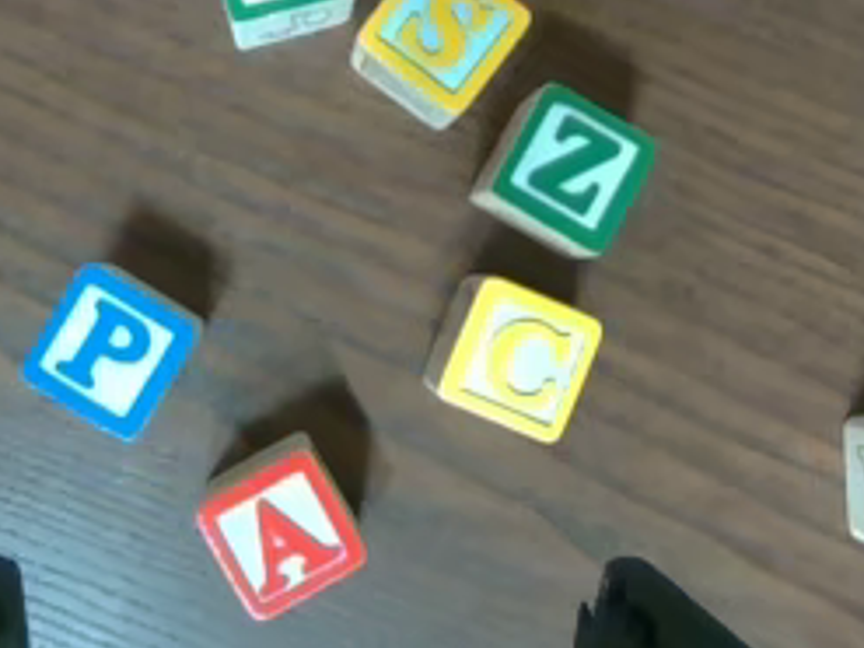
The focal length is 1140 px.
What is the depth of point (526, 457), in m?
0.285
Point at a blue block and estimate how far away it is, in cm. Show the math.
Location: (117, 345)
Opposite edges: (74, 412), (148, 289)
Apparent size = sqrt((148 - 74)**2 + (412 - 289)**2) = 144 px
True size ~ 3.2 cm
Depth = focal length * true size / apparent size = 1140 * 3.2 / 144 = 25.3 cm
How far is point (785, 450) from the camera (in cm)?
28.6
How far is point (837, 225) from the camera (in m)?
0.289
